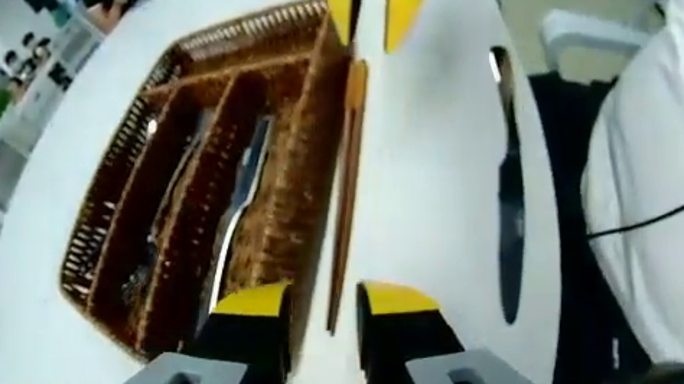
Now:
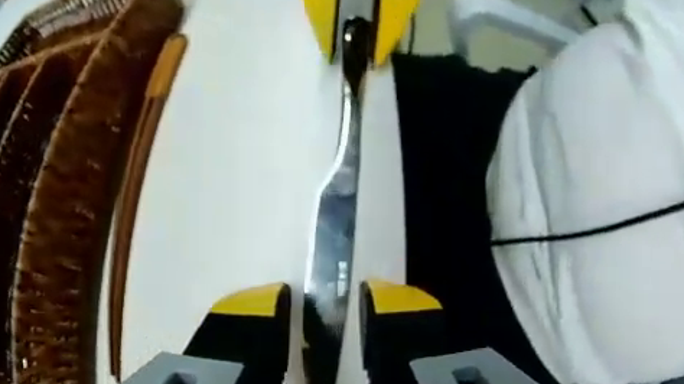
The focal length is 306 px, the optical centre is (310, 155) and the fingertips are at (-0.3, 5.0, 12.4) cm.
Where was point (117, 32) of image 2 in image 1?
[321, 55]
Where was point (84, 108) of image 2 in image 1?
[307, 117]
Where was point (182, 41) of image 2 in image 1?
[364, 65]
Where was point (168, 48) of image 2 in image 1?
[354, 71]
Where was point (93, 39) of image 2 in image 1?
[298, 58]
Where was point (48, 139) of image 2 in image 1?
[252, 145]
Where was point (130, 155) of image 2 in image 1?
[340, 160]
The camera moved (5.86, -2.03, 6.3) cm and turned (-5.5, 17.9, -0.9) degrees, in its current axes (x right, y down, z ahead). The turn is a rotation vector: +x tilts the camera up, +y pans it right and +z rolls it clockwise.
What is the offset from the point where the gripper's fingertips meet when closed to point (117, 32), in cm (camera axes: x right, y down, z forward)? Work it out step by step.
Same point in image 1: (321, 55)
Lens distortion: too large to triangulate
Depth by eye ≈ 15.2 cm
Right of the camera ≈ -12.0 cm
Down from the camera ≈ -7.7 cm
From the fingertips = (right, down, depth) - fingertips = (-12.0, -7.7, 15.2) - (-0.3, 5.0, 12.4) = (-11.7, -12.7, 2.8) cm
Between the fingers? no
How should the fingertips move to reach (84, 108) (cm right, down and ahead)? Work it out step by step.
Same point in image 1: (307, 117)
Lens distortion: too large to triangulate
Depth by eye ≈ 13.3 cm
Right of the camera ≈ -12.4 cm
Down from the camera ≈ -2.5 cm
From the fingertips = (right, down, depth) - fingertips = (-12.4, -2.5, 13.3) - (-0.3, 5.0, 12.4) = (-12.1, -7.5, 0.9) cm
Between the fingers? no
